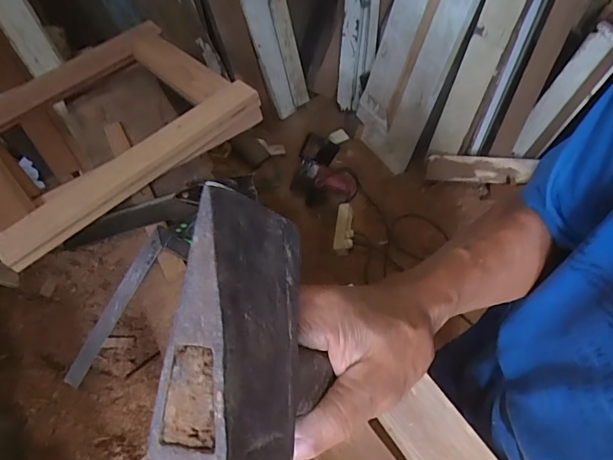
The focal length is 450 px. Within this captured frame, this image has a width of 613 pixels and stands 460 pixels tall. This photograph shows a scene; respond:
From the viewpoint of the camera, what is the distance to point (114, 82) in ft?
3.107

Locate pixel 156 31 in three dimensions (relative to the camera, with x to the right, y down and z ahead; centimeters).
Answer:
(-30.1, -40.2, 93.1)

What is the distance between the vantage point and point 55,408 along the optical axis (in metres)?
1.130

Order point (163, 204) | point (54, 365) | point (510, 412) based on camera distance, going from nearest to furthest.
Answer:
point (510, 412)
point (163, 204)
point (54, 365)

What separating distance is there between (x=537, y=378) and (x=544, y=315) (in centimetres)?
6.0

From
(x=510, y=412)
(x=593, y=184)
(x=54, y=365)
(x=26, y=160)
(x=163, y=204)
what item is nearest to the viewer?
(x=593, y=184)

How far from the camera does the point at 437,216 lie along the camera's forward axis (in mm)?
1614

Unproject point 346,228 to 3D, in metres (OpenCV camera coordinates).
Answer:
(0.145, -0.005, 1.568)

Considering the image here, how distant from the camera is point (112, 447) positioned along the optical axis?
3.576 feet

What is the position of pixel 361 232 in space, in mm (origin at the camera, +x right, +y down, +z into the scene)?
(196, 9, 1560)

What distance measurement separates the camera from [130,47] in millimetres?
939

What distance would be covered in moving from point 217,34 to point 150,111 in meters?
0.629

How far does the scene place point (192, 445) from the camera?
16.0cm

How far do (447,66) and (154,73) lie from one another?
48.48 inches

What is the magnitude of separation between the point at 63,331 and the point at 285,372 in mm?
1296

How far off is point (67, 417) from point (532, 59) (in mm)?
1843

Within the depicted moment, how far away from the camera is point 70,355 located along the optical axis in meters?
1.259

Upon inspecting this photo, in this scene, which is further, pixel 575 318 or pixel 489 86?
pixel 489 86

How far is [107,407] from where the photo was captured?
1.154 metres

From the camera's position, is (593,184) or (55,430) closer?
(593,184)

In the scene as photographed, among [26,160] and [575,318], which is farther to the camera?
[26,160]

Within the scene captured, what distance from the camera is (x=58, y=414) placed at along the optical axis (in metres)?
1.122

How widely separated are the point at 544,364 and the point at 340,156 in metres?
1.402
